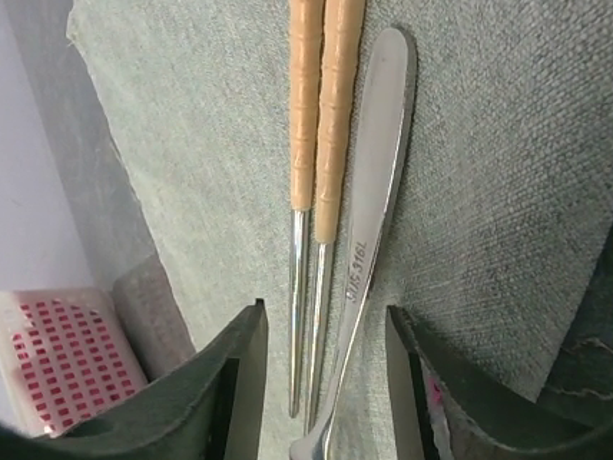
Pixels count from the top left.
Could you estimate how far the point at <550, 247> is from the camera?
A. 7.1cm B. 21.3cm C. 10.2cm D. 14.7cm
C.

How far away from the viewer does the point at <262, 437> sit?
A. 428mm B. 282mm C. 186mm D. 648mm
B.

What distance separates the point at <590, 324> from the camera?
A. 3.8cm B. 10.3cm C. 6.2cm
B.

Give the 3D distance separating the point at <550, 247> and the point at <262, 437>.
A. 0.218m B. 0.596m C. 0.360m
A.

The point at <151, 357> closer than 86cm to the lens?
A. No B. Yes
B.

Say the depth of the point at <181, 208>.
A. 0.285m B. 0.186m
A.

